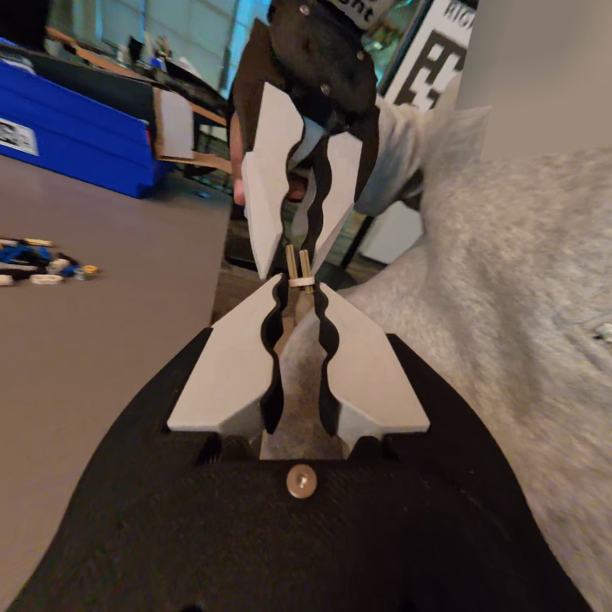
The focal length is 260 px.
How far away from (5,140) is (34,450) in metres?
0.401

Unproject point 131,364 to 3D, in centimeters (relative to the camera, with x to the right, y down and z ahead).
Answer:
(-11.9, 4.0, 17.5)

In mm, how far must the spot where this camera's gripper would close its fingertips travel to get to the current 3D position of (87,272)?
195

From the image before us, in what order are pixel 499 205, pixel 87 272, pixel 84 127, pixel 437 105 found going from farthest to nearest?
pixel 84 127 > pixel 437 105 > pixel 87 272 > pixel 499 205

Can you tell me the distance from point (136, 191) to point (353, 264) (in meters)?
2.413

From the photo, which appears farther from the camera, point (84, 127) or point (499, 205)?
point (84, 127)

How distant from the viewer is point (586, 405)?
0.315ft

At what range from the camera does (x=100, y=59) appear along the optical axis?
1.160 meters

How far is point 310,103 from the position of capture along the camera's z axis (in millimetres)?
154

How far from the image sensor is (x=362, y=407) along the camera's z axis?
0.223ft

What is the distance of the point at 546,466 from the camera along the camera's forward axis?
0.099 m

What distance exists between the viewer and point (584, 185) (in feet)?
0.364

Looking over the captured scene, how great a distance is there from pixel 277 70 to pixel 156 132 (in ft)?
1.085

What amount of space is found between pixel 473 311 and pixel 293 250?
10.8 centimetres

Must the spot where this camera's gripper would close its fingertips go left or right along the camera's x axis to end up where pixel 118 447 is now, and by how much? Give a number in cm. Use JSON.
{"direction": "left", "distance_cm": 4.3}

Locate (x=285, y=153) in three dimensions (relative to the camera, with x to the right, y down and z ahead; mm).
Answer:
(-11, -82, 138)

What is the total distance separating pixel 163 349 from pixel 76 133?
12.65 inches

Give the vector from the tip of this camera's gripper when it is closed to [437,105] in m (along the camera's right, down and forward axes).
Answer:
(0.131, -0.185, 0.103)

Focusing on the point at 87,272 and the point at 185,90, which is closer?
the point at 87,272

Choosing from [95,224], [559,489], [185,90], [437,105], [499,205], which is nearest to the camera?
[559,489]

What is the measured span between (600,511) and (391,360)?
86 millimetres

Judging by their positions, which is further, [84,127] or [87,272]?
[84,127]

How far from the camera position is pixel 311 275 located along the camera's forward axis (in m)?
0.143

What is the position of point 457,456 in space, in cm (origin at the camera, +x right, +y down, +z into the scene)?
(3.4, 3.4, 5.8)

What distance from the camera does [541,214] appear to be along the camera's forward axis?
123mm

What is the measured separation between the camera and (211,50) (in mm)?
4628

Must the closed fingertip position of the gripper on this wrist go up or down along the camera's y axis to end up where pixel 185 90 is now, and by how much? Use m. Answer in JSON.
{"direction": "up", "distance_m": 1.034}
